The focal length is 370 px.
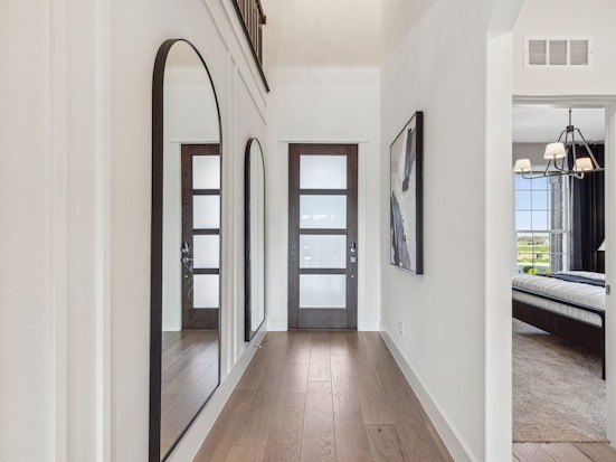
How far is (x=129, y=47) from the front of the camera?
125 centimetres

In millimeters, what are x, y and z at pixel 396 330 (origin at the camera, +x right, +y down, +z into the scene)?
(825, 926, 3416)

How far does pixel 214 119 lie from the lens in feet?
7.16

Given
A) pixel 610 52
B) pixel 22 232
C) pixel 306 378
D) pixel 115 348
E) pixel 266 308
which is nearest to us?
pixel 22 232

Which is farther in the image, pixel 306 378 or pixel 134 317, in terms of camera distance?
pixel 306 378

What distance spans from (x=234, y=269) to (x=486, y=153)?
1860mm

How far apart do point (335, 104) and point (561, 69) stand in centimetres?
273

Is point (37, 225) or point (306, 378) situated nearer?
point (37, 225)

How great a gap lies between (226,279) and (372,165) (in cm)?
261

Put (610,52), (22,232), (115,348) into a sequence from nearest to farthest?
1. (22,232)
2. (115,348)
3. (610,52)

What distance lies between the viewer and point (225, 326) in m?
2.47

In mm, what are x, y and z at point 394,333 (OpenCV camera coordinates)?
(828, 986, 3517)

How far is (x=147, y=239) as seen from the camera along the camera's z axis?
4.48 ft

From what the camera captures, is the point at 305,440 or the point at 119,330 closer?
the point at 119,330

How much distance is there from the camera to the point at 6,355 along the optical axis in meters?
0.80

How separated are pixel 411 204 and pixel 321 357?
1.72 metres

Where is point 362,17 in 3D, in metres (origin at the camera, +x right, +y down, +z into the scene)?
(0.67, -2.58, 4.45)

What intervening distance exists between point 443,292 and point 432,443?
82 cm

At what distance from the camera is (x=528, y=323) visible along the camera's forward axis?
14.6 ft

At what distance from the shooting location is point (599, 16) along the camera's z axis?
2056 millimetres

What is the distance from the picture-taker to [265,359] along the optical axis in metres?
3.43

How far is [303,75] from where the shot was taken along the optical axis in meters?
4.50

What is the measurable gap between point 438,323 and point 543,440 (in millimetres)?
877
